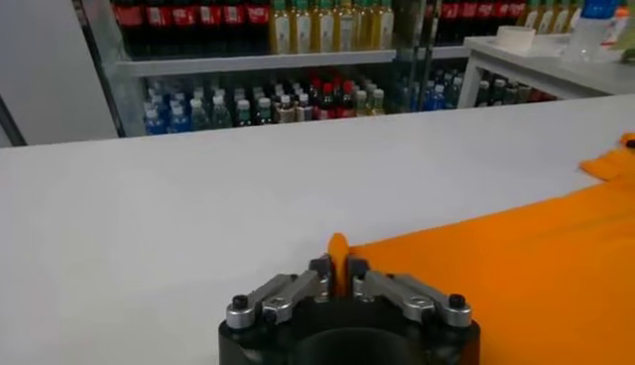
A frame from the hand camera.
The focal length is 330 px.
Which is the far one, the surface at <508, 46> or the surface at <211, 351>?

Probably the surface at <508, 46>.

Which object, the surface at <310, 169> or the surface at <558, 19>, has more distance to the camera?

The surface at <558, 19>, by depth.

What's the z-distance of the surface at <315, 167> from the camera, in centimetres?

Maybe 34.5 cm.

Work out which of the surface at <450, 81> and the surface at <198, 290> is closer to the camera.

That would be the surface at <198, 290>.

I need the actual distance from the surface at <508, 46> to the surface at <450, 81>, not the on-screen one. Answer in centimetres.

Straight line: 38.8 cm.

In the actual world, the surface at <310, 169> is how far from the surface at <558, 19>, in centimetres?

Roughly 147.8 cm.

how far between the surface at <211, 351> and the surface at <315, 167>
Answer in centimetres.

~20.7 cm

